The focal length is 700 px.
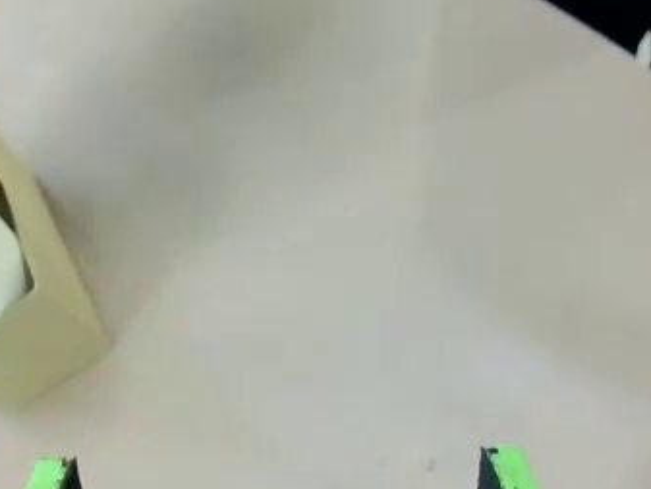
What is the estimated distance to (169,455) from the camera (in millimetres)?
387

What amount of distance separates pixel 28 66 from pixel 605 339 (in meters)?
0.506

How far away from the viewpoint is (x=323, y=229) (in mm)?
441

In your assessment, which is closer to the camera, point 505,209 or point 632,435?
point 632,435

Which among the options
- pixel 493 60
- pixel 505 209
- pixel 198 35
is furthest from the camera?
pixel 198 35

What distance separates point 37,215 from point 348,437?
23.8 cm

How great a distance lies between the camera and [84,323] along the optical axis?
0.398m

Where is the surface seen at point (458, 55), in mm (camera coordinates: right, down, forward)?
(97, -136, 490)

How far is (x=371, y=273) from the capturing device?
1.383 feet

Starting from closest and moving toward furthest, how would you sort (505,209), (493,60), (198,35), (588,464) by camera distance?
(588,464)
(505,209)
(493,60)
(198,35)

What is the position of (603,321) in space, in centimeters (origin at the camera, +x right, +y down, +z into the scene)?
(16.1, 4.2, 38.3)

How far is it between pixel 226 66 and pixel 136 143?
0.091 m

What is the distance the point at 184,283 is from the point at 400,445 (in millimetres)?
171

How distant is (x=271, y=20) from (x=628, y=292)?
0.334 m

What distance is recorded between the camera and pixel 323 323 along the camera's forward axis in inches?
16.18

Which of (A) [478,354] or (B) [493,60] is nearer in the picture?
(A) [478,354]

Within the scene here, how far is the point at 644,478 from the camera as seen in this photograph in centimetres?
33.8

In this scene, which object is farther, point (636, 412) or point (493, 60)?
point (493, 60)

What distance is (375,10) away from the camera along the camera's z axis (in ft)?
1.719

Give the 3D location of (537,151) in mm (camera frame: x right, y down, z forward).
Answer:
(138, -61, 443)

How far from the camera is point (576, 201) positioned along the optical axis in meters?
0.421

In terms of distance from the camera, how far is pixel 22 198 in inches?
16.07

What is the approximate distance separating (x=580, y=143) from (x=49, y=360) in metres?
0.363
